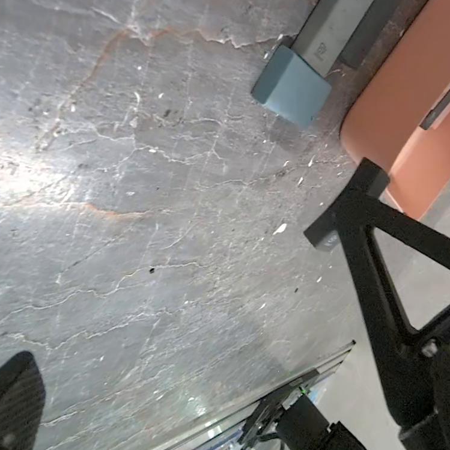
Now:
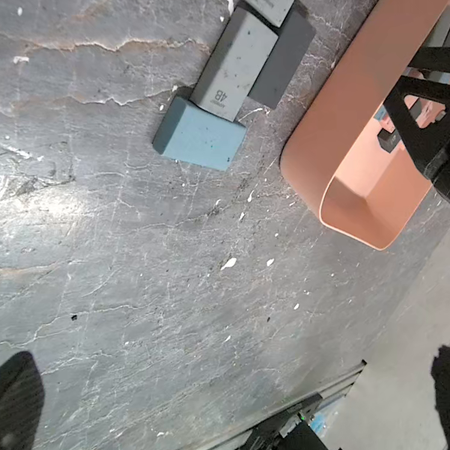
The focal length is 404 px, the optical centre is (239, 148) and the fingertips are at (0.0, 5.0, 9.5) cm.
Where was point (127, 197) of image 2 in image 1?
[219, 147]
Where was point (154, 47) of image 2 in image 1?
out of view
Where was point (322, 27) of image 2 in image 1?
out of view
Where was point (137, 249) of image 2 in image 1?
[215, 204]
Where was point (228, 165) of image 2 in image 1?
[308, 124]
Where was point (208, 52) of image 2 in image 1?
[313, 2]
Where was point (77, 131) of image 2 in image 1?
[196, 70]
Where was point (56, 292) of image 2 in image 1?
[143, 242]
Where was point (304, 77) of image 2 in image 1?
[378, 41]
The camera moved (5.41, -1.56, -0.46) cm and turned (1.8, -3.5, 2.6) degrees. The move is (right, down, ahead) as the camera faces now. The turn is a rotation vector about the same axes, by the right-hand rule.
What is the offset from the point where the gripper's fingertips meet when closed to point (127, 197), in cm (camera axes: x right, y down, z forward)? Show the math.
In image 1: (219, 147)
Lens distortion: small
With the camera's turn undone = (219, 147) rotated by (-1.8, 3.5, -2.6) degrees = (244, 160)
Disparity in x = 244 - 127 = 117 px
Pixels from centre = 244 - 239 = 5 px
Depth = (focal length * move right - pixels from centre * move ahead) / disparity = (404 * 5.41 - 5 * (-0.46)) / 117 = (2185.64 - (-2.3)) / 117 = 2187.94 / 117 = 18.7 cm
Right of the camera ~ -5.2 cm
Down from the camera ~ 2.1 cm
Offset = (right, down, depth) - fingertips = (-5.2, 2.1, 18.7) - (0.0, 5.0, 9.5) = (-5.2, -2.9, 9.2) cm
If I closed now, would that point be between the fingertips? no
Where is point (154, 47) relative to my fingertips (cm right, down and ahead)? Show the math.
In image 1: out of view, so can't triangulate
Depth ~ 16.0 cm
Right of the camera ~ -3.3 cm
Down from the camera ~ -3.7 cm
Offset = (right, down, depth) - fingertips = (-3.3, -3.7, 16.0) - (0.0, 5.0, 9.5) = (-3.3, -8.7, 6.5) cm
If I closed now, would that point be between the fingertips? no
